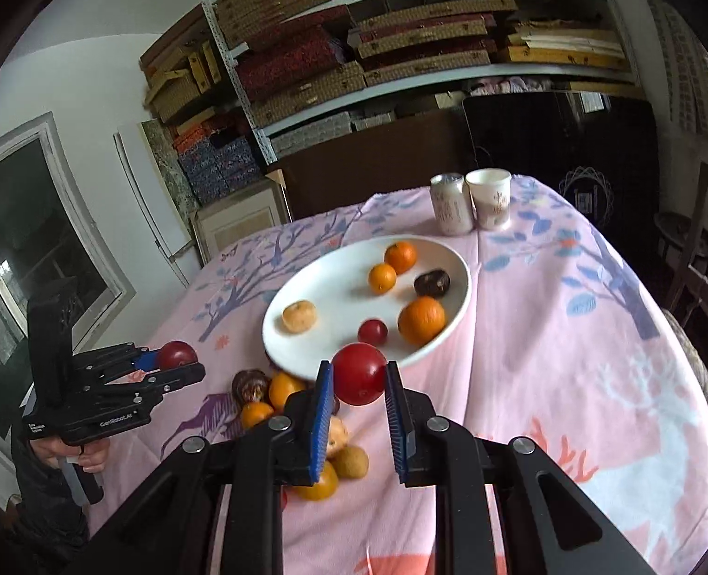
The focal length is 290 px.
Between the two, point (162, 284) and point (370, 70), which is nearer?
point (370, 70)

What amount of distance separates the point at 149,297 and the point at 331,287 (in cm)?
132.5

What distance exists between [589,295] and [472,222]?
23.3cm

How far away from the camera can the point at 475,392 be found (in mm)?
216

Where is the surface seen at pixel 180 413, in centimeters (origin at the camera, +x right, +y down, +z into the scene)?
(-23.9, 17.0, 31.1)

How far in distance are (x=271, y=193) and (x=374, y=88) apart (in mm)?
673

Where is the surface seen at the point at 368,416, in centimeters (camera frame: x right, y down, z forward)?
(1.3, 11.6, 23.9)

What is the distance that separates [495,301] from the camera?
291mm

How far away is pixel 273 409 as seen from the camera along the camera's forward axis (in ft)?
0.855

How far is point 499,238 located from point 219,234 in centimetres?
143.8

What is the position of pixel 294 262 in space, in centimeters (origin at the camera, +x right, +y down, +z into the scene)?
(-11.9, -5.1, 55.8)

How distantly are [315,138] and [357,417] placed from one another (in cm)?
125.8

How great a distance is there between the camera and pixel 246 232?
4.539ft

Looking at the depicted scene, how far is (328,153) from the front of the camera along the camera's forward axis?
1.172 metres

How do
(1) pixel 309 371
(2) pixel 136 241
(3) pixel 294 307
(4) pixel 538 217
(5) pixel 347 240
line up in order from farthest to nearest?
(2) pixel 136 241 → (5) pixel 347 240 → (4) pixel 538 217 → (3) pixel 294 307 → (1) pixel 309 371

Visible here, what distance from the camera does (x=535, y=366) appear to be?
8.18 inches

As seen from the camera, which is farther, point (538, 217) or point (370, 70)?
point (370, 70)

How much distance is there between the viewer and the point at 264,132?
1178mm

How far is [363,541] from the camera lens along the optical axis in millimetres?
143

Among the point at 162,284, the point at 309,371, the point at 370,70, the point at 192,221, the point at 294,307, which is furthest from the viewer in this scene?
the point at 192,221

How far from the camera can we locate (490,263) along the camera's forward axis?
0.345 m

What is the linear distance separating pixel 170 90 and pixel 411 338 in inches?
71.17

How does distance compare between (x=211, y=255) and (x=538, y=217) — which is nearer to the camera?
(x=538, y=217)
